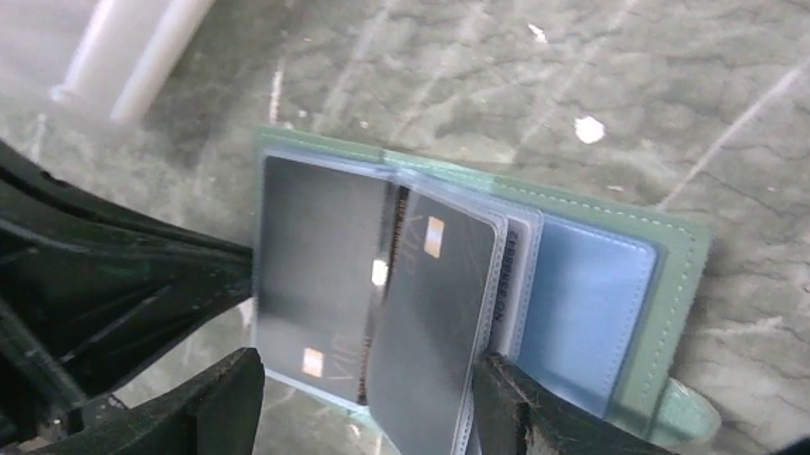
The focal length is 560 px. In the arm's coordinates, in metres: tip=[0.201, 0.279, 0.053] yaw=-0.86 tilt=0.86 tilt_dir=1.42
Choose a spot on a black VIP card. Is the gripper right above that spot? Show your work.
Black VIP card: pixel (431, 328)
Where the gripper would land: (425, 332)
Offset right in the picture ≈ 0.002 m
Offset up in the picture ≈ 0.002 m
Picture right, in the arm's axes = (cos(yaw), sin(yaw)) = (cos(-0.86), sin(-0.86)) = (0.652, -0.758)
Picture up, in the arm's axes = (-sin(yaw), cos(yaw)) = (0.758, 0.652)
Move = offset right × picture right + offset up × picture up = 0.002 × (0.652, -0.758) + 0.002 × (0.758, 0.652) = (0.003, 0.000) m
New position = tip + move = (0.201, 0.279) + (0.003, 0.000) = (0.204, 0.279) m
Length of the move = √(0.003² + 0.000²) = 0.003 m
Lined up (within 0.02 m)? 0.003 < 0.02, so yes
